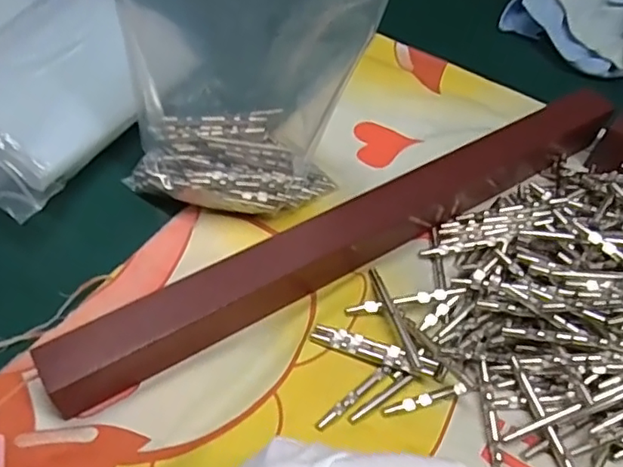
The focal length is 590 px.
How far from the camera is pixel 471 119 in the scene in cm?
44.9

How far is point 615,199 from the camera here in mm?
388

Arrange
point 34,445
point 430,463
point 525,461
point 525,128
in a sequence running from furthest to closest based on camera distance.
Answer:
1. point 525,128
2. point 525,461
3. point 34,445
4. point 430,463

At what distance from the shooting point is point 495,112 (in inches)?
17.88

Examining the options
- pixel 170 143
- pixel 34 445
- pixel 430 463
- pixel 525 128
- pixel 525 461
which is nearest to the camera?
pixel 430 463

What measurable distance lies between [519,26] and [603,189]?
0.20 metres

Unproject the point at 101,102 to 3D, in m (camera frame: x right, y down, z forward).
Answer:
(-0.141, -0.088, 0.390)

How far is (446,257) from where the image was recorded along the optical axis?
372 millimetres

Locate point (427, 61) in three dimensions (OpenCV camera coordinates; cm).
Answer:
(9.2, -13.7, 47.8)

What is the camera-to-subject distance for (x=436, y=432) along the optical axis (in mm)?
306

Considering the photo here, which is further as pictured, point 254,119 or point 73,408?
point 254,119

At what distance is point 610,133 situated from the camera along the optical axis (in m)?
0.41

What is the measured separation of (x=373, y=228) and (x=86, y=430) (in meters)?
0.20

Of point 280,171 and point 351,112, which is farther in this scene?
point 351,112

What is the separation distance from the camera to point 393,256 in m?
0.37

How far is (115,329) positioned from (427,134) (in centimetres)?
26.4

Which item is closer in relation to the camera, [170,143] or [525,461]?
[525,461]

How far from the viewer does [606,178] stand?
0.40m

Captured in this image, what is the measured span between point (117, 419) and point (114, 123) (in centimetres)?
19.7

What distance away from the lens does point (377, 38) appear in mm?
491

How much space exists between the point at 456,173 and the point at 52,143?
0.26 metres

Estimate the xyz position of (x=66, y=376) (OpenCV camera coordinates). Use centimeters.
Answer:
(-11.3, 6.6, 26.4)

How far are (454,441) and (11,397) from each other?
0.748ft
